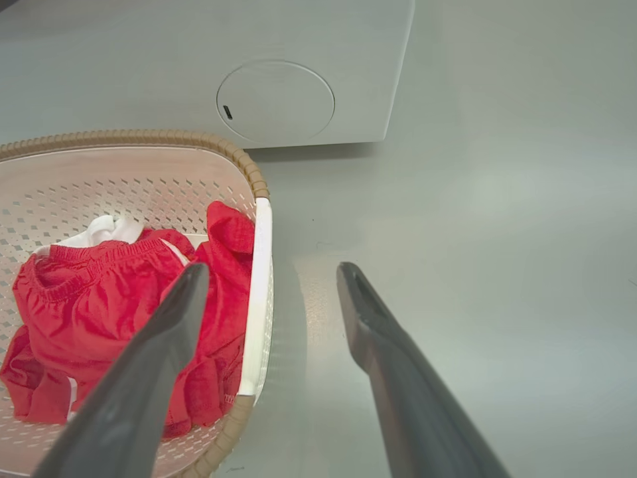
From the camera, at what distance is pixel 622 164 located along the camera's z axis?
37.0cm

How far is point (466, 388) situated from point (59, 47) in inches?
17.84

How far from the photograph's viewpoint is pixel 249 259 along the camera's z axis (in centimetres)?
28.8

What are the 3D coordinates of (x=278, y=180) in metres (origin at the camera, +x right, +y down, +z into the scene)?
(-0.047, -0.067, 0.384)

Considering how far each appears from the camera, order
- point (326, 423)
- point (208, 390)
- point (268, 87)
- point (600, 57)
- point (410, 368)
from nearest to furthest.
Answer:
point (410, 368), point (208, 390), point (326, 423), point (268, 87), point (600, 57)

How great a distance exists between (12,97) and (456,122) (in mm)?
478

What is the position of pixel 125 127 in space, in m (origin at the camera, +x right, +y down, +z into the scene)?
(-0.213, -0.124, 0.350)

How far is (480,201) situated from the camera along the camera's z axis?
360 millimetres

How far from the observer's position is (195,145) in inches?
9.31

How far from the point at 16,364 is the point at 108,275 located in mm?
132

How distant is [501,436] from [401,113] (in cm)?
34.4

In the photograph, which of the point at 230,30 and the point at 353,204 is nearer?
the point at 230,30

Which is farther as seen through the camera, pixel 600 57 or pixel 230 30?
pixel 600 57

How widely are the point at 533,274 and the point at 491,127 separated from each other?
0.174 meters

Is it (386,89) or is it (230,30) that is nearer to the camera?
(230,30)

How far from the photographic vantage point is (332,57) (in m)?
0.289

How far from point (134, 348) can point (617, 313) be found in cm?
39.2

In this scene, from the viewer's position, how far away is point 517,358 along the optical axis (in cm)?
29.4

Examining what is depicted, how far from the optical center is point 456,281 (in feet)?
1.068

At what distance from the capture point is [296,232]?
35.6cm

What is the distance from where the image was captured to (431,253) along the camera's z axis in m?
0.339

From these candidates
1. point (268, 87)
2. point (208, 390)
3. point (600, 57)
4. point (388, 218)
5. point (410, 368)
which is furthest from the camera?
point (600, 57)

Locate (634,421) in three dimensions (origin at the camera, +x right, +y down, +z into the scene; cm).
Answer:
(25.8, 14.9, 26.9)
